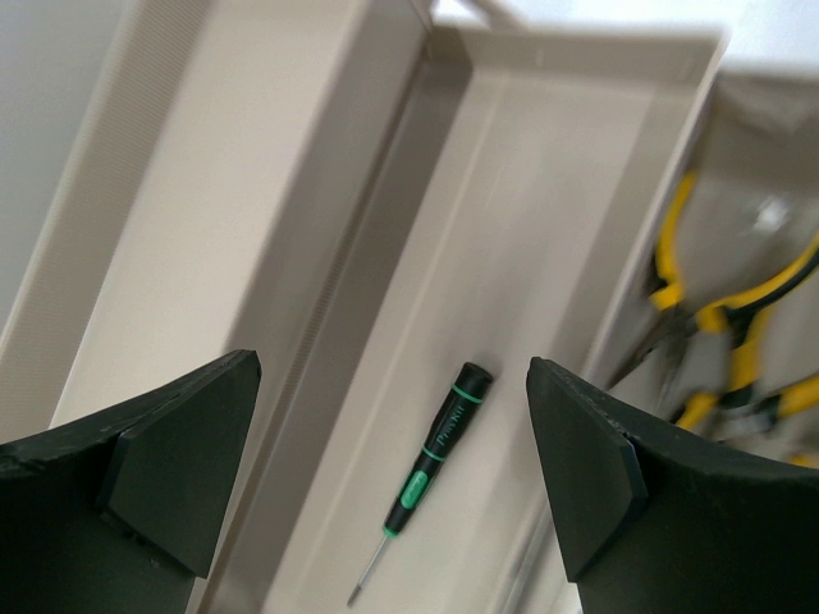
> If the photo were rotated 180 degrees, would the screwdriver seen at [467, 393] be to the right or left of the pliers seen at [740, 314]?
Right.
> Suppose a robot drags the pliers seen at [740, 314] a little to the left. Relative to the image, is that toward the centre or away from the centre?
Toward the centre.
